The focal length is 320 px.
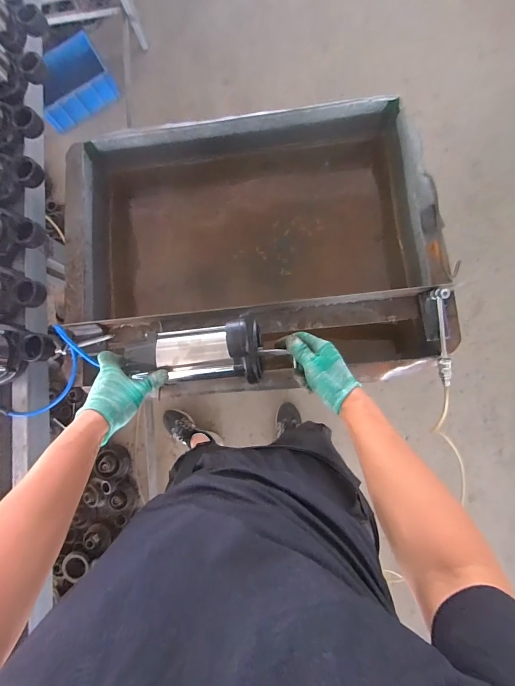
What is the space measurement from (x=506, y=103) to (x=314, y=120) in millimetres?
1325

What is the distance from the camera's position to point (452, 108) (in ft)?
4.67

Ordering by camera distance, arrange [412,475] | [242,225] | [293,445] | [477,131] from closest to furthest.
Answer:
[412,475] → [293,445] → [242,225] → [477,131]

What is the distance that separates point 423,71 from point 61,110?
5.529 ft

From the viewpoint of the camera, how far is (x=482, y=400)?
1.27 meters

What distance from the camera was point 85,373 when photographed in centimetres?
63.2

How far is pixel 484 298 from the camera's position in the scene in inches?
51.72

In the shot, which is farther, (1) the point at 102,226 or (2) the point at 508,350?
(2) the point at 508,350

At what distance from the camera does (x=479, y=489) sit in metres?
1.29

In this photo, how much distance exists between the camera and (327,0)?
58.81 inches

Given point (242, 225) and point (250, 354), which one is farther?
point (242, 225)

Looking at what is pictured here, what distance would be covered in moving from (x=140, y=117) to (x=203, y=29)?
0.52 meters

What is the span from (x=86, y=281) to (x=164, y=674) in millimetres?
662

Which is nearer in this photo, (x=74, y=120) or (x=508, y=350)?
(x=508, y=350)

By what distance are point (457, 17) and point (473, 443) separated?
1838 millimetres

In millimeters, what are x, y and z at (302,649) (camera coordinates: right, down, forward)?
(27, 182, 188)

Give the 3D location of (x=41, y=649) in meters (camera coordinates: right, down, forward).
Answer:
(-0.137, 0.196, 0.202)

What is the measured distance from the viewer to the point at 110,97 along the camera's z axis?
152.4 cm

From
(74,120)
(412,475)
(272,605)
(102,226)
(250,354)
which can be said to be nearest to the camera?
(272,605)

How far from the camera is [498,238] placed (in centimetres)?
131.0

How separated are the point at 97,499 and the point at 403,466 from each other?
1334 millimetres

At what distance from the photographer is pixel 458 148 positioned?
142.7 cm

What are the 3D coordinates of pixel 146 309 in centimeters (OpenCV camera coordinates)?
(-31.8, -9.7, 90.5)
